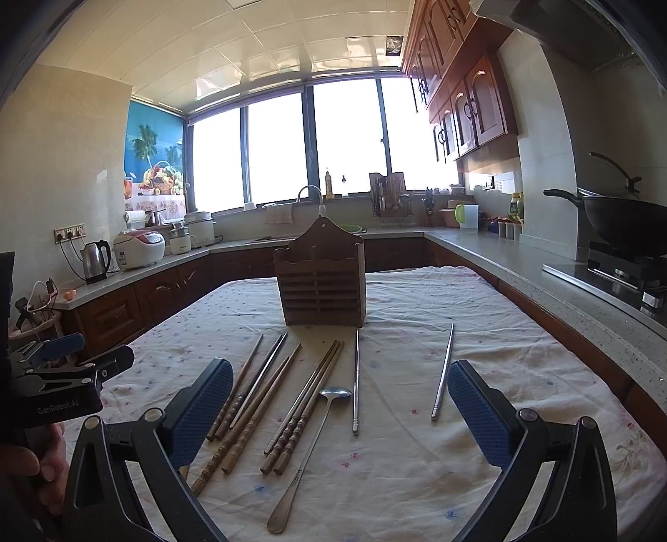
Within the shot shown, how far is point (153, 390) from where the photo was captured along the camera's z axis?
0.244 metres

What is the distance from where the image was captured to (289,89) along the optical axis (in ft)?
5.830

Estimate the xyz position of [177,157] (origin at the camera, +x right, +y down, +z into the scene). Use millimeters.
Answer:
(-1553, -1236, 1891)

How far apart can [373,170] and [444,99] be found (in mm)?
860

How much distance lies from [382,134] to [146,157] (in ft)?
6.544

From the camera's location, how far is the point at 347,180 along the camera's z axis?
1.975 metres

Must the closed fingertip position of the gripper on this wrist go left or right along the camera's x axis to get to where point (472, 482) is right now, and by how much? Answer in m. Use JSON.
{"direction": "right", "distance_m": 0.094}

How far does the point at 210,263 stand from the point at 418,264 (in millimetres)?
1310

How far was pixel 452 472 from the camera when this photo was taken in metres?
0.138

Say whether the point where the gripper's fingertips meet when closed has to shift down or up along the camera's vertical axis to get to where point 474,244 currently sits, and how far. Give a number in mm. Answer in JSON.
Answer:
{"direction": "up", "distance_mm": 179}

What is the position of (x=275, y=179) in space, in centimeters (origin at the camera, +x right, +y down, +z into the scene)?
(-55.1, -92.7, 206.9)

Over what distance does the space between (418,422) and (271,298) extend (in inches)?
17.88

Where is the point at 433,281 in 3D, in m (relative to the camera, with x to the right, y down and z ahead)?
(0.231, -0.010, 0.595)

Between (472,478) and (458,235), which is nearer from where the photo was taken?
(472,478)

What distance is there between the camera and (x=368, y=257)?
1425 mm

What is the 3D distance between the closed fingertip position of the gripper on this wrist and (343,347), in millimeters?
226

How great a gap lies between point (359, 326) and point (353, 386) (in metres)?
0.153

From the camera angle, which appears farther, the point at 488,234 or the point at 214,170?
the point at 214,170

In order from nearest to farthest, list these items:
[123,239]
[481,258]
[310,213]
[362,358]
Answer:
1. [362,358]
2. [481,258]
3. [123,239]
4. [310,213]

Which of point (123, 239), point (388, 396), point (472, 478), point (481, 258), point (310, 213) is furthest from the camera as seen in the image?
point (310, 213)

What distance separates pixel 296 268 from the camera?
0.404m

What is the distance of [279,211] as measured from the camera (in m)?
1.920

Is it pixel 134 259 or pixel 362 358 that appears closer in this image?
pixel 362 358

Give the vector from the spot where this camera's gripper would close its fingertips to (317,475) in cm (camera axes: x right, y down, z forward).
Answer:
(-1.7, 10.6, 2.4)

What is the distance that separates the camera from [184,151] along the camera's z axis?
1.965 metres

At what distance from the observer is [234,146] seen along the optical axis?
79.05 inches

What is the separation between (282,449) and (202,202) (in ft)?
8.387
